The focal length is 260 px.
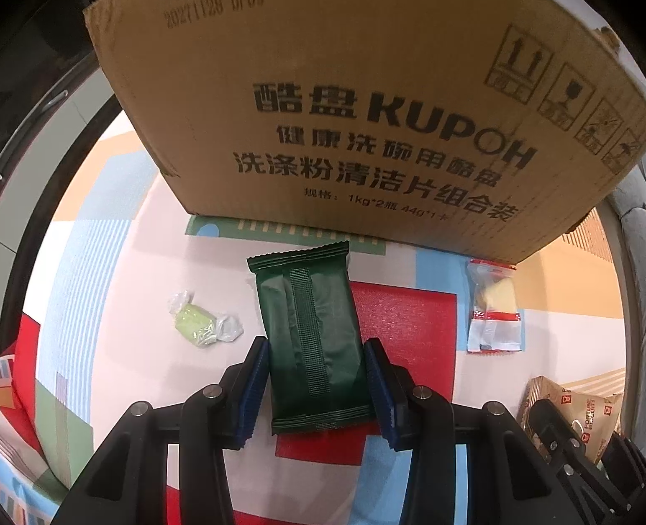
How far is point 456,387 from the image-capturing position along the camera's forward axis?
12.4cm

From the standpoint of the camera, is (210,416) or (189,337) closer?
(210,416)

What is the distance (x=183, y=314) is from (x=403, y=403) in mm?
123

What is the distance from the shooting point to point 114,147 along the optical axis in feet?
0.687

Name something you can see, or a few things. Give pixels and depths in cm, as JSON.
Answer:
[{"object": "dark green snack packet", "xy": [309, 328], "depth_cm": 11.6}, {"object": "green wrapped candy", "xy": [200, 324], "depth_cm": 12.9}, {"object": "large brown KUPOH cardboard box", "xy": [361, 119], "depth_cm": 7.8}]

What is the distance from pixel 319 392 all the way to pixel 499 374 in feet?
0.391

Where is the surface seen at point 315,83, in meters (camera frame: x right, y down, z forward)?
(-0.002, -0.057, 0.067)

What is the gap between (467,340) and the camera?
5.32 inches

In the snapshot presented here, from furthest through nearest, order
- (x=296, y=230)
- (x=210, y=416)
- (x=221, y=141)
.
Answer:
(x=296, y=230) > (x=221, y=141) > (x=210, y=416)

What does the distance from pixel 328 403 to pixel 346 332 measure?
3.4 cm

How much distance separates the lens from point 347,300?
12.3 cm

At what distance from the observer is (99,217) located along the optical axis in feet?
0.556

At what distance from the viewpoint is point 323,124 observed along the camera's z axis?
0.271 feet

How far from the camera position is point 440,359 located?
131mm

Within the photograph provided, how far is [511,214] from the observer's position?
101mm

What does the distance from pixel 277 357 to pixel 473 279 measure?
12.5 centimetres

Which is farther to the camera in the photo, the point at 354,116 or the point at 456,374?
the point at 456,374

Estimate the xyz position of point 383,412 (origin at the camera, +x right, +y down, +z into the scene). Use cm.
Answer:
(2.1, 5.1, 7.6)
